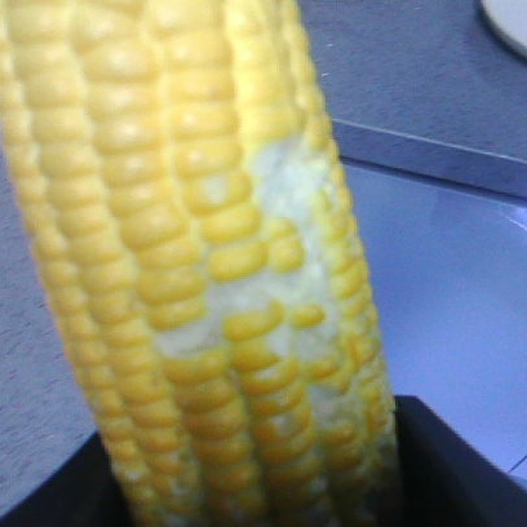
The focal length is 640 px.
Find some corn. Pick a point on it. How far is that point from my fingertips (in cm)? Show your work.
Where the fingertips would meet: at (263, 444), depth ≈ 12.0 cm
Corn: at (184, 199), depth ≈ 7.6 cm
Forward = object depth − fingertip depth = 7.6 − 12.0 = -4.4 cm
Right of the fingertips ≈ -1.0 cm
Down from the fingertips ≈ -4.0 cm
Distance = √(forward² + right² + down²) = √((-4.4)² + (-1.0)² + (-4.0)²) = 6.0 cm
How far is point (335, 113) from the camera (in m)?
0.532
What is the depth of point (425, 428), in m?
0.098
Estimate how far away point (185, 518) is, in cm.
7.8
